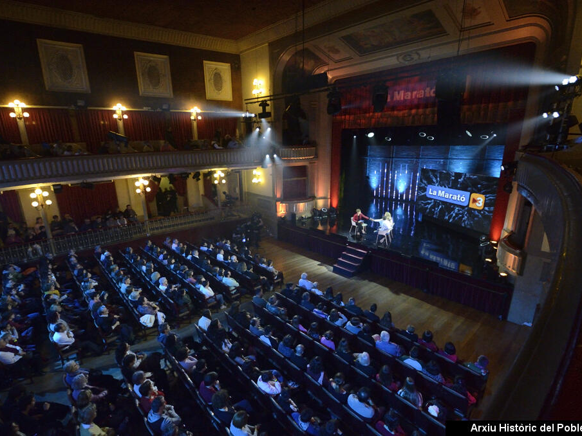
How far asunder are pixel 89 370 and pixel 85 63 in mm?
12791

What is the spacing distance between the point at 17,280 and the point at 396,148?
1659 centimetres

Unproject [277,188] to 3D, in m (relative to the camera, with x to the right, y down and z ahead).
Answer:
(-0.74, -1.58, 16.12)

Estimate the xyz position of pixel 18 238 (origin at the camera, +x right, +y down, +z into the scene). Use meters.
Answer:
(-10.52, 0.81, 11.07)

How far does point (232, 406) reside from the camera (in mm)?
4745

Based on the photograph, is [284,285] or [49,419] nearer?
[49,419]

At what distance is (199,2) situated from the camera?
11339mm

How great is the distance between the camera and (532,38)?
9779 mm

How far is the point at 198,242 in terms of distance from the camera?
14421 millimetres

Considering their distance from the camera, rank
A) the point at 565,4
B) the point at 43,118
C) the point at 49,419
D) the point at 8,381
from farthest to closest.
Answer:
the point at 43,118, the point at 565,4, the point at 8,381, the point at 49,419

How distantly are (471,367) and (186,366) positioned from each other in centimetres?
537

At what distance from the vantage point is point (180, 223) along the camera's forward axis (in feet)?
46.6

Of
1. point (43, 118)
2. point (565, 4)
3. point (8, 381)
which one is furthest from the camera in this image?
point (43, 118)

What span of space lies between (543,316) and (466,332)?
323 inches

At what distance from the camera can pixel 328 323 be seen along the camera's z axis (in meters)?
7.22

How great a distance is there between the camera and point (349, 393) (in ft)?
16.3

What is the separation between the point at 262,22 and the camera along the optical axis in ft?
45.3

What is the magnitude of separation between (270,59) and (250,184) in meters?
6.87

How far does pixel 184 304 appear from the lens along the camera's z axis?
8.12 m

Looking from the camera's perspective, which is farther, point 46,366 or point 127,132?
point 127,132

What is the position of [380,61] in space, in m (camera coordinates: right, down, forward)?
(3.95, -6.94, 13.46)

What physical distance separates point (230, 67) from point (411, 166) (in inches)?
443
